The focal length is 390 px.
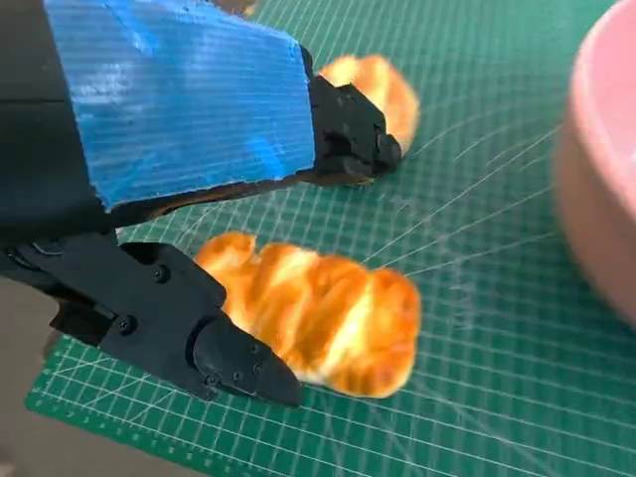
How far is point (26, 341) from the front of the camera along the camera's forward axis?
21.5cm

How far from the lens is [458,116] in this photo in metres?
0.268

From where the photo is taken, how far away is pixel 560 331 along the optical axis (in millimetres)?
190

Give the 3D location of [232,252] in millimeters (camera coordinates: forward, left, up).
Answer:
(181, 39, -6)

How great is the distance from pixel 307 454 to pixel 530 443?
0.097 m

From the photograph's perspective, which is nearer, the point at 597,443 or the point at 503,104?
the point at 597,443

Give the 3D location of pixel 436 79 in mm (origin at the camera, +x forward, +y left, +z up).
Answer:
(289, -90, 121)

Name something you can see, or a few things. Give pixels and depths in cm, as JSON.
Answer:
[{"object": "long glazed loaf", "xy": [324, 318], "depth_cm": 16.1}, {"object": "round bun", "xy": [383, 86], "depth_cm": 21.0}]

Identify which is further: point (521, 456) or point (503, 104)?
point (503, 104)

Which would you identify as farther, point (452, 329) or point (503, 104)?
point (503, 104)

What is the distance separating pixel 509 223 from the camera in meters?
0.223

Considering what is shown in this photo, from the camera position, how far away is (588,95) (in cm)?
12.3

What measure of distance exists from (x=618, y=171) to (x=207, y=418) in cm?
18.9

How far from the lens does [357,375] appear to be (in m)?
0.158

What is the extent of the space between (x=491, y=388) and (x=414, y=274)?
0.066 metres

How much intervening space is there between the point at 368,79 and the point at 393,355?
0.481 ft

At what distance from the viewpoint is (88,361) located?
0.672 feet

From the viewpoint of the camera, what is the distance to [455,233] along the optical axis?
22.3 cm
